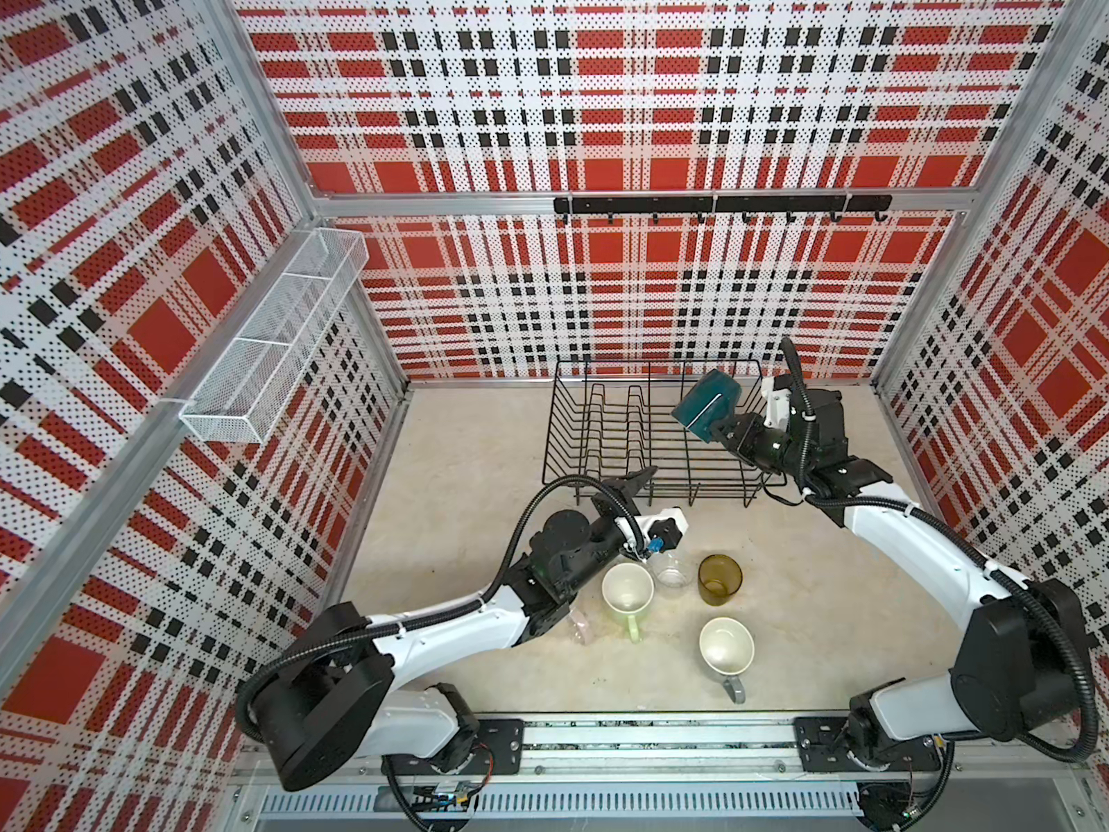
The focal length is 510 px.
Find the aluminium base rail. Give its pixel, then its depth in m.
(579, 769), 0.746 m
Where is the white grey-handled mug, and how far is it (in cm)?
(727, 646), 85.1 cm
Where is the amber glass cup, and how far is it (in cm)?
(720, 577), 90.1 cm
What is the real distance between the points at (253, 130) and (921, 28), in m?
1.01
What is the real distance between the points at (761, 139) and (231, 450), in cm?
96.1
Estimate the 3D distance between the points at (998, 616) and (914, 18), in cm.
81.0
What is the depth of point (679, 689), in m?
0.81
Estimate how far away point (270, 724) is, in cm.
43.1
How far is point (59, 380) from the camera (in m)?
0.52
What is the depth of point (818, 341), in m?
1.21
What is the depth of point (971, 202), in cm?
91.1
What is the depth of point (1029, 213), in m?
0.82
